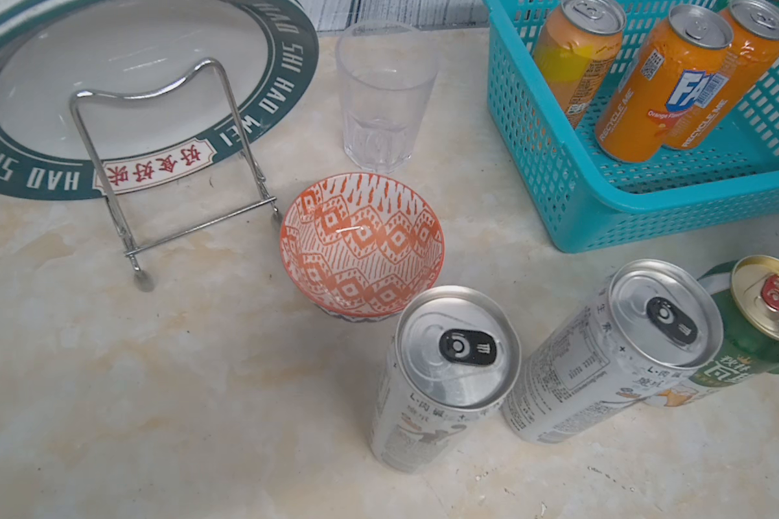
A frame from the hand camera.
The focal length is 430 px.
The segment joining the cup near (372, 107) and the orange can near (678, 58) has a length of 25cm.
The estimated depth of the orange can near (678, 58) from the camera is 35cm.
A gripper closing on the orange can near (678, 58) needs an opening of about 6cm.
